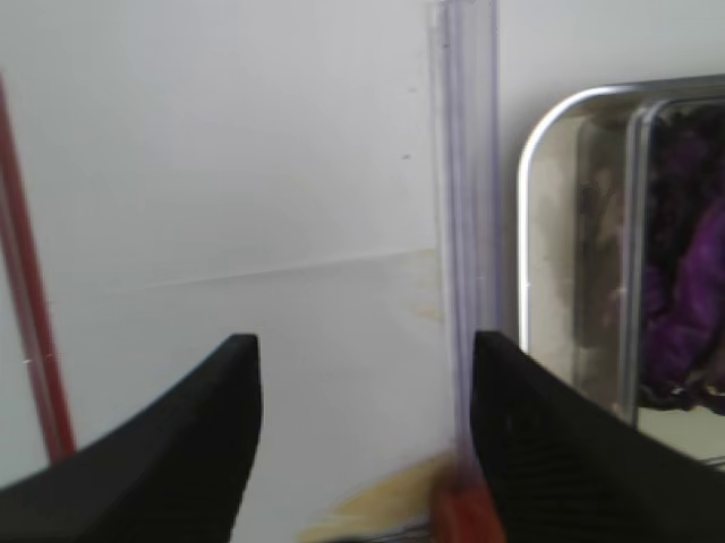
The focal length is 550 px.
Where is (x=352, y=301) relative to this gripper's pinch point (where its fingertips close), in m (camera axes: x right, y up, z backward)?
(-0.005, 0.005, -0.102)

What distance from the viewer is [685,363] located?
21.2 centimetres

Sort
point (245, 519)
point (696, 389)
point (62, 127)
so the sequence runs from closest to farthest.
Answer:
point (62, 127) < point (696, 389) < point (245, 519)

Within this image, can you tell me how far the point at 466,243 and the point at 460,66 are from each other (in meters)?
0.068

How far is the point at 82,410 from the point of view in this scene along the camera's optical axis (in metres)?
0.221

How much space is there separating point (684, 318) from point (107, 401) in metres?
0.224

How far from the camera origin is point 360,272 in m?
0.220

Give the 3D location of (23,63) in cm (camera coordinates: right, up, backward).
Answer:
(-11.6, 6.2, -19.1)

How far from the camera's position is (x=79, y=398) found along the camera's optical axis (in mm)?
220

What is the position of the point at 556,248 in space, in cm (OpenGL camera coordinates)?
(7.8, -0.1, -22.6)

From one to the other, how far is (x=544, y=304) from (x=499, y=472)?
14.1 cm

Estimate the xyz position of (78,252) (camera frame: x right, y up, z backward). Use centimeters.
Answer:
(-10.6, -0.3, -20.7)

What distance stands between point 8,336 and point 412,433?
165 mm

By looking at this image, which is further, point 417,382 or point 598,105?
point 417,382

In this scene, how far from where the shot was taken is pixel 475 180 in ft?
0.710

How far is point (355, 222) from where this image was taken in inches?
8.48

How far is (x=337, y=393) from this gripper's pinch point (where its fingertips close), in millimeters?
116

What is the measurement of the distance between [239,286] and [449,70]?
4.50 inches

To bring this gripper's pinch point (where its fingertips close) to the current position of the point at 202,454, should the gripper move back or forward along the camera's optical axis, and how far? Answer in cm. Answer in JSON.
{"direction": "back", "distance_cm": 3.9}

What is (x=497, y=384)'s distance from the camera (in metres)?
0.100

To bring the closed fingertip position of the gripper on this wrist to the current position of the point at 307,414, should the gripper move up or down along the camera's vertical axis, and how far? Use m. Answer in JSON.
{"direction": "down", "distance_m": 0.043}

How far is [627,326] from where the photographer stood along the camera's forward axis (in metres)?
0.195

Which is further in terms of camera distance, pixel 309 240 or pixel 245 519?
pixel 245 519

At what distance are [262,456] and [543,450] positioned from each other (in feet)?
0.588

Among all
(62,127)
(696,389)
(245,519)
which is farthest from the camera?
(245,519)

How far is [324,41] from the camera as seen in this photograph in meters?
0.199
